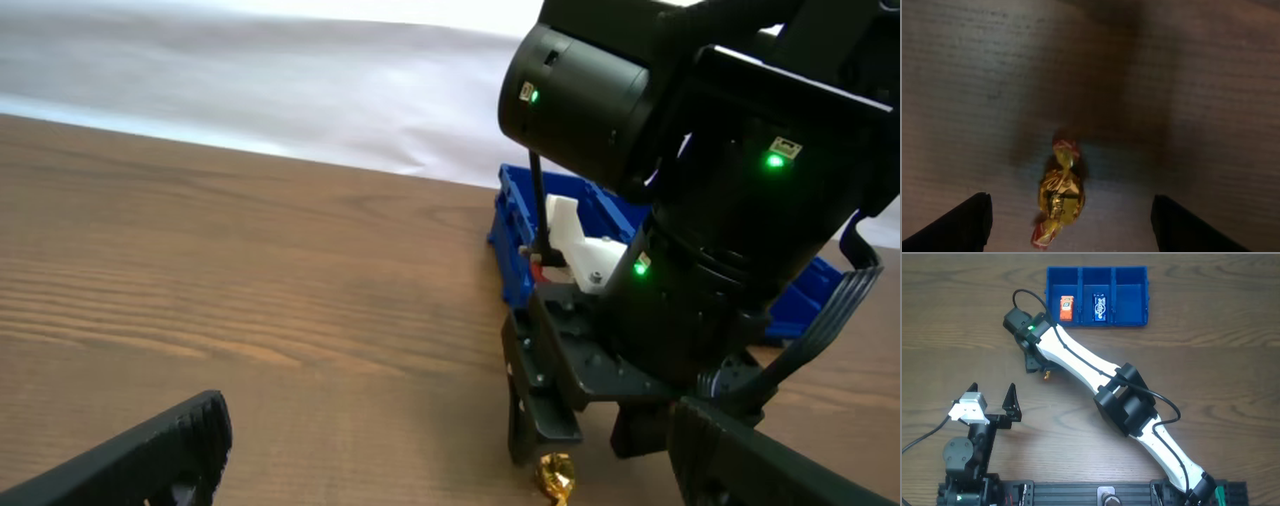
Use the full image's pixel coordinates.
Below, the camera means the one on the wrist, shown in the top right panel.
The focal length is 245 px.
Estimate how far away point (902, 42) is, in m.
0.10
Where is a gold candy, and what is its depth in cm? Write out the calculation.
Location: (1060, 192)
Endpoints: (1039, 191), (1085, 198)
Apparent size = sqrt((1085 - 1039)^2 + (198 - 191)^2) = 47 px
Real size: about 2.1 cm
Depth = focal length * real size / apparent size = 245 * 2.1 / 47 = 10.9 cm
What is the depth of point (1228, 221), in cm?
12.2
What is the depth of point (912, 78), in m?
0.10
